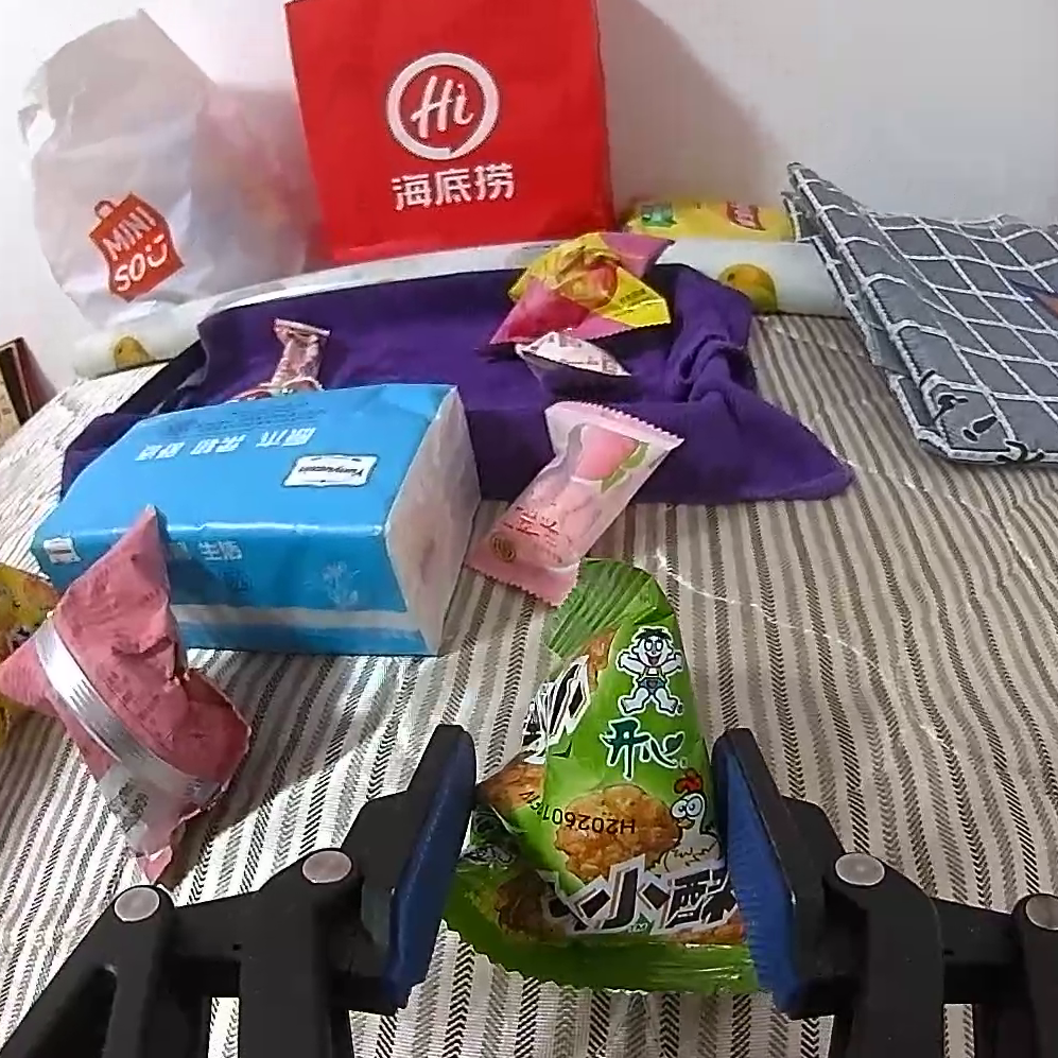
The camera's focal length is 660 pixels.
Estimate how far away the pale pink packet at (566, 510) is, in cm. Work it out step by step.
Actual span ~ 6.8 cm
Opposite edges: (521, 589), (623, 412)
Span in the image = sqrt((623 - 521)**2 + (589 - 412)**2) = 204 px
Distance from the camera = focal length * actual span / span in the image = 660 * 6.8 / 204 = 22.0 cm
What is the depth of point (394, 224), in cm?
43.1
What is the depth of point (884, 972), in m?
0.06
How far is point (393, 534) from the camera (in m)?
0.17
